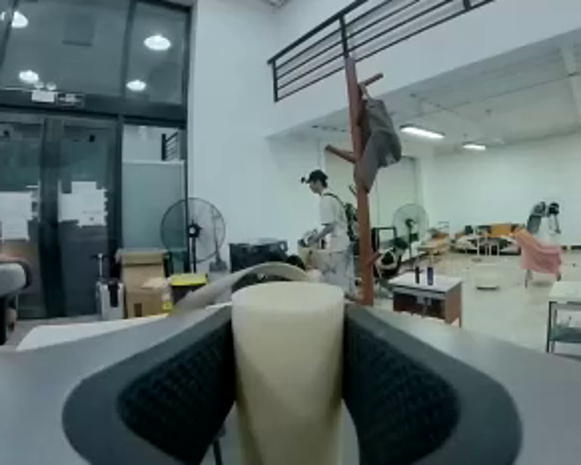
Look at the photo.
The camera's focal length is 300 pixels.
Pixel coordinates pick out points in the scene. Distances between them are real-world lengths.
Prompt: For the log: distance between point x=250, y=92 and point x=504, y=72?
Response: approx 3342 mm

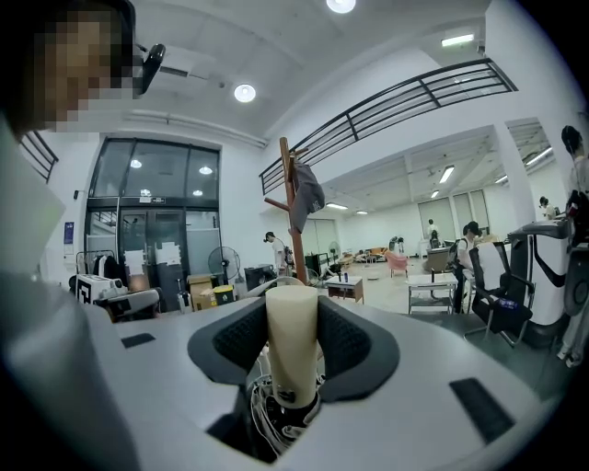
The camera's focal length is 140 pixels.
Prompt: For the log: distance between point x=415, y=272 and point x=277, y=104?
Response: approx 6395 mm

